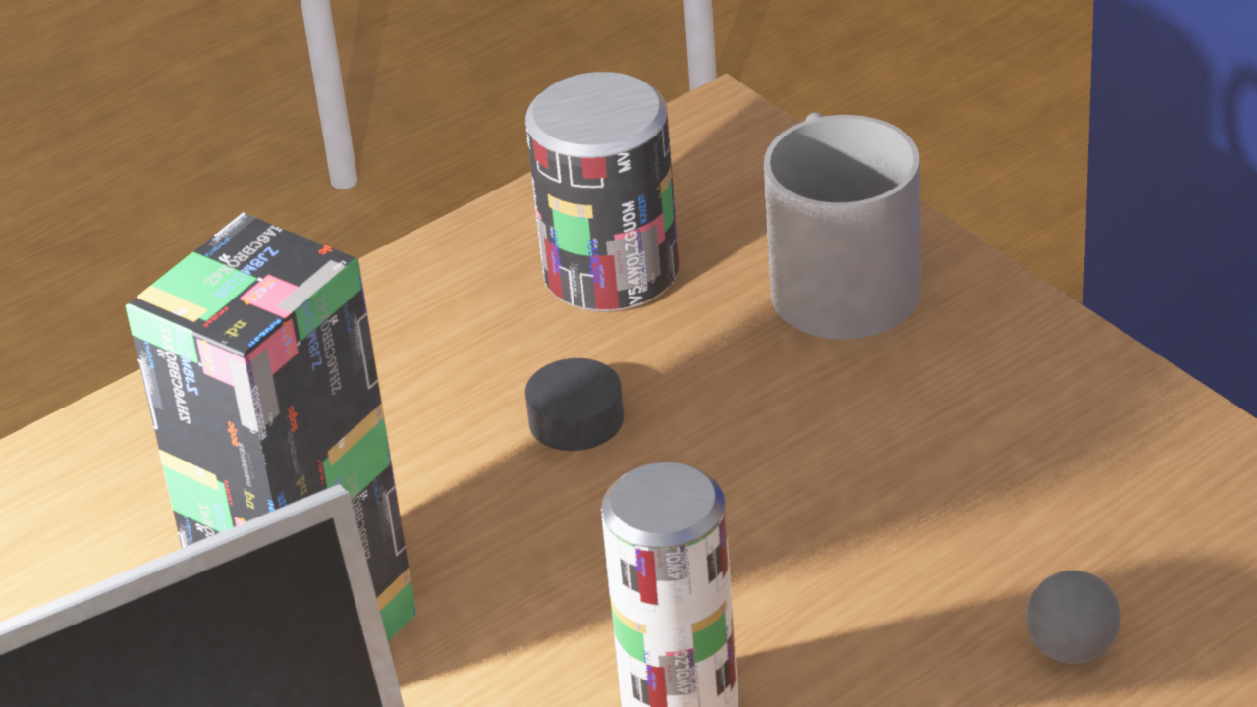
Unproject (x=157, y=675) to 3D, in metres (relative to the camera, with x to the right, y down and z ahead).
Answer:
(-0.186, 0.127, 1.170)

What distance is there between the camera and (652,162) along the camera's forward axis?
153.4 cm

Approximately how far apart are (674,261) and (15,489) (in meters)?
0.366

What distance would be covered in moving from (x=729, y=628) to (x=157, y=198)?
6.098ft

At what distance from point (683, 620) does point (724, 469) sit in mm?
210

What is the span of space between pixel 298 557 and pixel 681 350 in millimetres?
417

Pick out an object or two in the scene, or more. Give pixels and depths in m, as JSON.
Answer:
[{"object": "can", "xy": [603, 190], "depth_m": 1.530}, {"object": "ball", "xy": [1072, 617], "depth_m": 1.336}]

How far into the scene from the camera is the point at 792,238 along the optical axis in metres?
1.526

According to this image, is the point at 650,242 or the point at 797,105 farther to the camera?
the point at 797,105

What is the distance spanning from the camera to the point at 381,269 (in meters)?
1.629

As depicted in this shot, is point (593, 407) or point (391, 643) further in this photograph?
point (593, 407)

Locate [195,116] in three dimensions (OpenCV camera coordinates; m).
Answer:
(-0.464, -0.254, 3.179)

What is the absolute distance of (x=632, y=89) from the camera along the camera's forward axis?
1552 mm

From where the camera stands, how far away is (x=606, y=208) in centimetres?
153.7

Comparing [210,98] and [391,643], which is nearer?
[391,643]

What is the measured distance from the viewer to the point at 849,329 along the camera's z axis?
5.087ft

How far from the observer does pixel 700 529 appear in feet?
4.126

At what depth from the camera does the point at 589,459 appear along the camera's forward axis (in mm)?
1496
